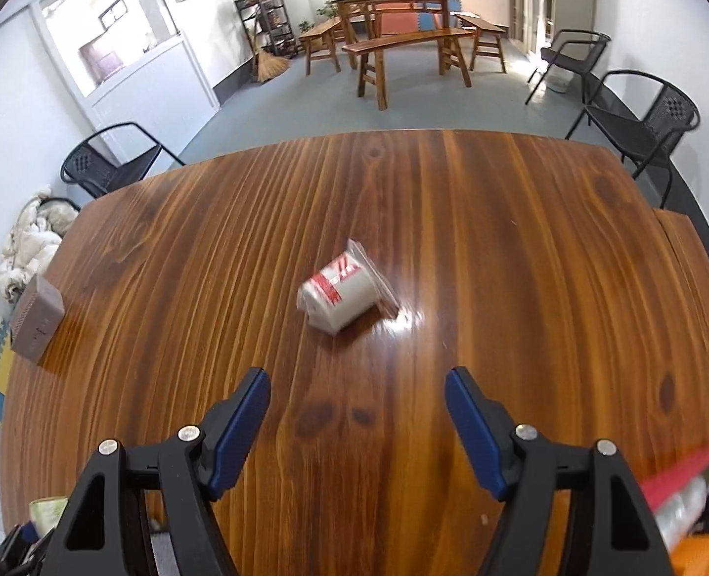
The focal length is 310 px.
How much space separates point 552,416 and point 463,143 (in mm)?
284

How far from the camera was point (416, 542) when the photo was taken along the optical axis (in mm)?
128

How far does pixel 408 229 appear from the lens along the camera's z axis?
24.4 centimetres

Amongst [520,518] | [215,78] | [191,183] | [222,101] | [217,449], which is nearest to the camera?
[520,518]

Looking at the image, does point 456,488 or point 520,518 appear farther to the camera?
point 456,488

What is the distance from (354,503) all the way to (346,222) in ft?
0.709

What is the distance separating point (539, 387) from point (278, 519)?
186mm

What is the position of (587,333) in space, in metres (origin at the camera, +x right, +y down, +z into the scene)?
(0.169, 0.032, 0.171)

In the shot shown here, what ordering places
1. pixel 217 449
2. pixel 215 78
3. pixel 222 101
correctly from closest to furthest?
pixel 217 449
pixel 215 78
pixel 222 101

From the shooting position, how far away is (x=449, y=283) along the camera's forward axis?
0.213m

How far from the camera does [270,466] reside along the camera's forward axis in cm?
16.5

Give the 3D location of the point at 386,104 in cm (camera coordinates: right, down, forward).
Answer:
(21.5, -123.1, 176.1)

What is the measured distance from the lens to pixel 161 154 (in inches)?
69.53

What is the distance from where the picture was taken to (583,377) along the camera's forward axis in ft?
0.514

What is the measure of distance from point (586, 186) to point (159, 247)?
480 mm

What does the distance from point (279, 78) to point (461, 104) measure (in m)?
1.921

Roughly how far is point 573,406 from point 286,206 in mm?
294

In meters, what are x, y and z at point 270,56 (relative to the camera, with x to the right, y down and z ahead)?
(-0.907, -2.503, 2.481)

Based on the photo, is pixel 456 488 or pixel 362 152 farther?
pixel 362 152

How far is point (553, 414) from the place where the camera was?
0.494 feet

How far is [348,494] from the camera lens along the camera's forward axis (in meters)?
0.150

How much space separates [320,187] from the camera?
29.1 centimetres
